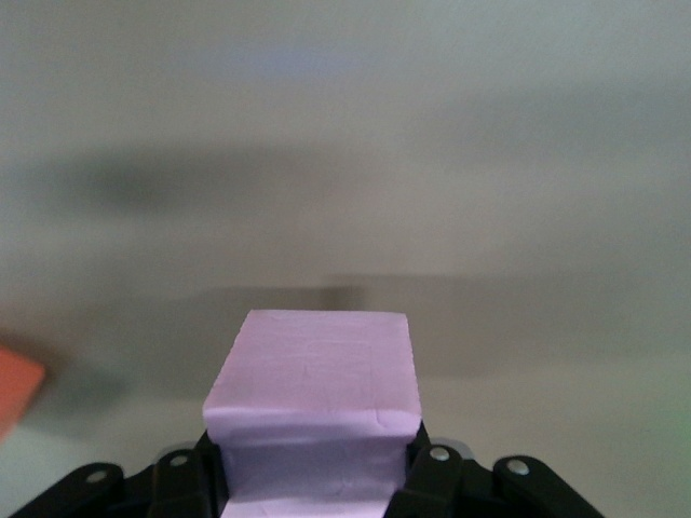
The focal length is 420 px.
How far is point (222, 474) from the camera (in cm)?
12.6
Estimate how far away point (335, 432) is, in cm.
11.4
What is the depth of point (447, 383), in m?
0.249
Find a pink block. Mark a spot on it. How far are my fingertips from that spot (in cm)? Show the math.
Where the fingertips would meet: at (320, 412), depth ≈ 16.4 cm
Pink block: at (313, 416), depth ≈ 11.3 cm
Forward = object depth - fingertip depth = 11.3 - 16.4 = -5.1 cm
Right of the fingertips ≈ 0.2 cm
Down from the fingertips ≈ -1.8 cm
Straight-line distance = sqrt(forward^2 + right^2 + down^2) = sqrt((-5.1)^2 + 0.2^2 + (-1.8)^2) = 5.4 cm
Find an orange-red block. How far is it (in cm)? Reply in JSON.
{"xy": [23, 375], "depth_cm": 23.1}
